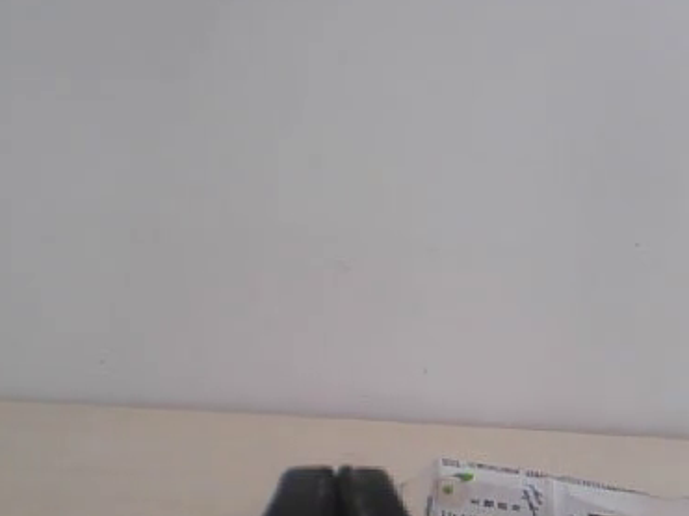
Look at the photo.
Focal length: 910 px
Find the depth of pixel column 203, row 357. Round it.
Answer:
28 in
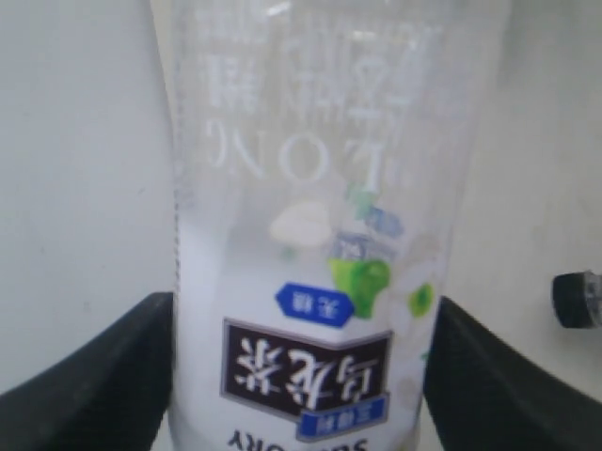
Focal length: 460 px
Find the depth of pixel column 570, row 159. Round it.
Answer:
10 in
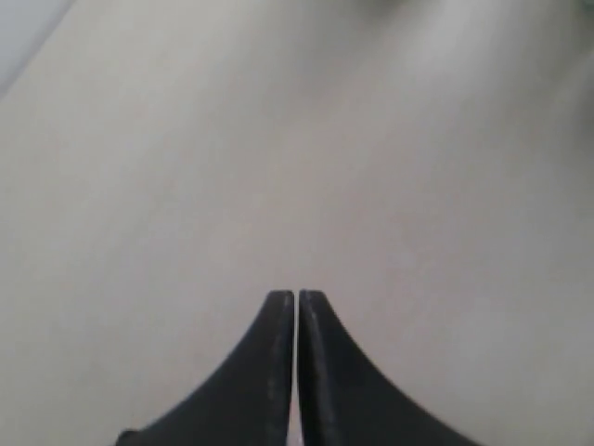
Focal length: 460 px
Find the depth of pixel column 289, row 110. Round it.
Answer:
19 in
